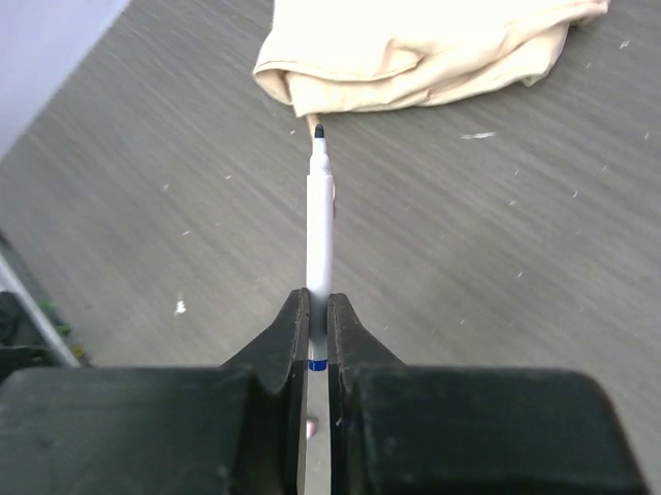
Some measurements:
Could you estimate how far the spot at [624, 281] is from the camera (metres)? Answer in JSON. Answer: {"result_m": 0.271}
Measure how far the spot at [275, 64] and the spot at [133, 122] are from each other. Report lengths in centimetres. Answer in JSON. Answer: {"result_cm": 20.0}
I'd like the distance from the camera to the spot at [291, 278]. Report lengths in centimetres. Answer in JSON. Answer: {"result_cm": 34.0}
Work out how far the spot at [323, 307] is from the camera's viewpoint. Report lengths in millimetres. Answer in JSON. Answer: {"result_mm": 139}
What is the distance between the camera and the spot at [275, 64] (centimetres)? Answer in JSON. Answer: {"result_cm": 31.7}
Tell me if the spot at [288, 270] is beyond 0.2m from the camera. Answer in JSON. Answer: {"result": true}
